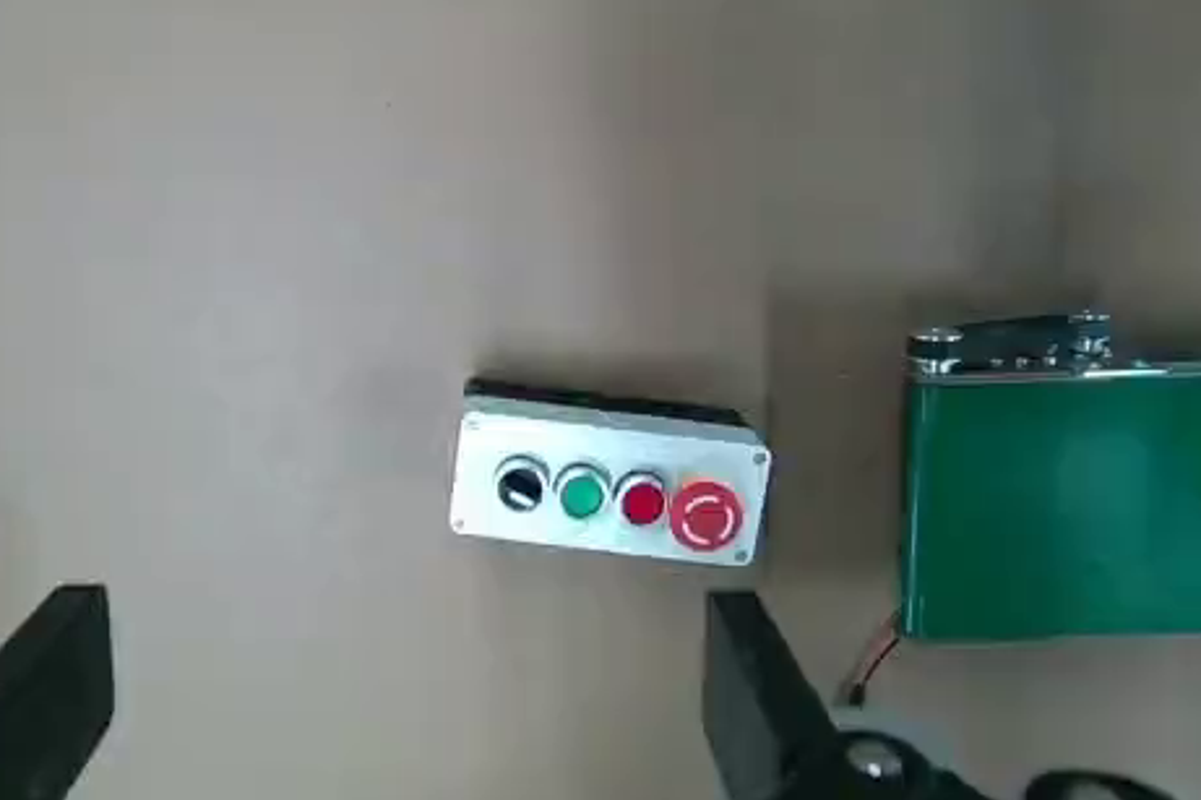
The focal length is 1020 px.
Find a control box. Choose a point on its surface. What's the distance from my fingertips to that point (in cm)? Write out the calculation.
Where the fingertips would meet: pixel (414, 605), depth ≈ 15.6 cm
Control box: pixel (564, 470), depth ≈ 55.3 cm
Ahead = object depth - fingertip depth = 55.3 - 15.6 = 39.7 cm
Right of the fingertips ≈ 6.1 cm
Down from the fingertips ≈ 5.5 cm
Total distance = sqrt(ahead^2 + right^2 + down^2) = sqrt(39.7^2 + 6.1^2 + 5.5^2) = 40.5 cm
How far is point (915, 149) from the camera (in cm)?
58.8
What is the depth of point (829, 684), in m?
0.647
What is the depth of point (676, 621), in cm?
64.1
